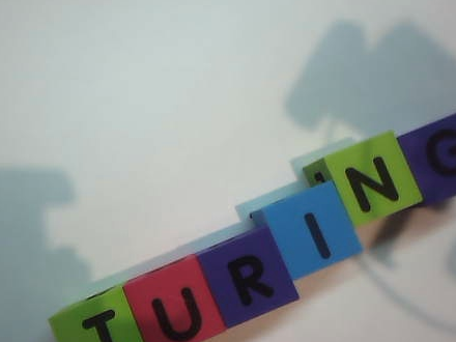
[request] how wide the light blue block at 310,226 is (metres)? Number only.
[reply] 0.050
